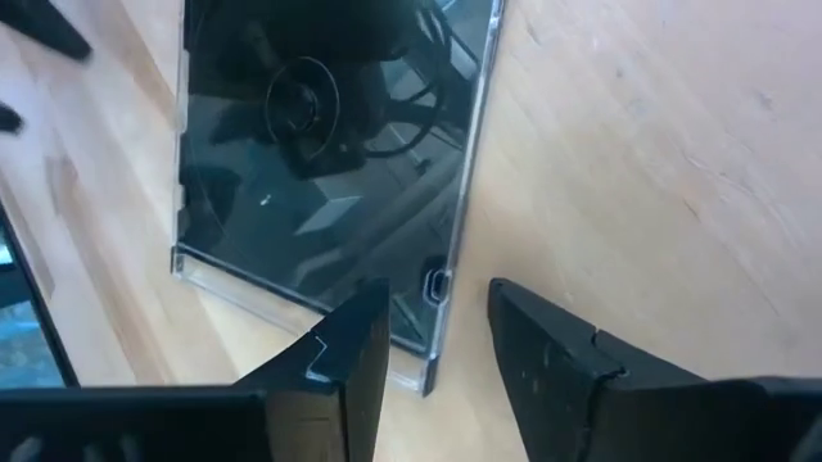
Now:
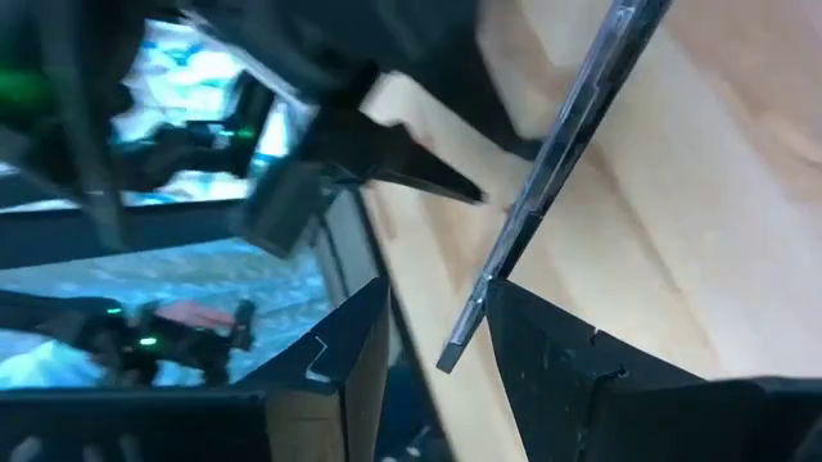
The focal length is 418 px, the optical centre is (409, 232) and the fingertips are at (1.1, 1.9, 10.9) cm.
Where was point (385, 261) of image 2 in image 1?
[50, 318]
